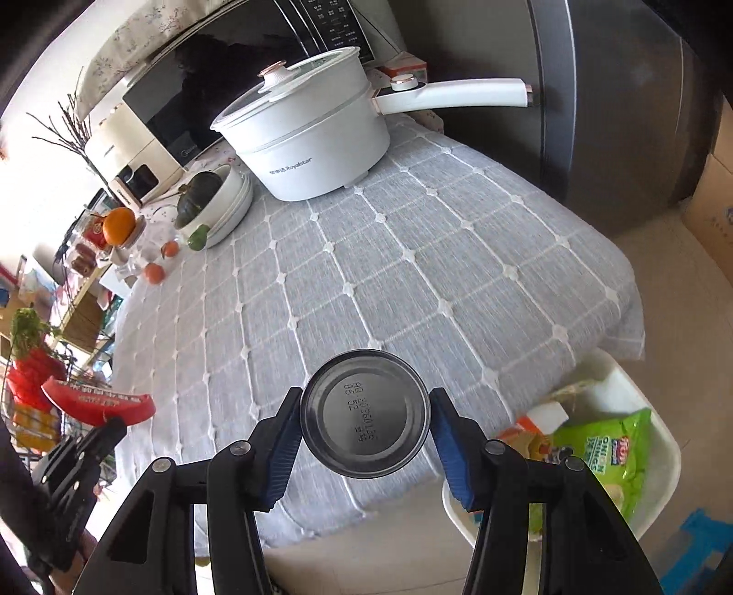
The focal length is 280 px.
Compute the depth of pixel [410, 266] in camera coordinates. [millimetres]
Pixel [410, 266] sits about 275 mm away.
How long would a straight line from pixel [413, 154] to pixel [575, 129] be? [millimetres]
Just about 249 mm.
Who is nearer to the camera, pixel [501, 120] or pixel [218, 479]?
Going with pixel [218, 479].
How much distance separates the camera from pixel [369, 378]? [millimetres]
About 107 mm from the camera.
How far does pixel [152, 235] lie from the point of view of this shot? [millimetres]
Somewhere near 442 mm.
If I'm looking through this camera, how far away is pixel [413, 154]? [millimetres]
Looks like 358 mm.
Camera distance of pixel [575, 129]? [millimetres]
Close to 239 mm.
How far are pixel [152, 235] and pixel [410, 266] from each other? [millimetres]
The distance is about 533 mm.
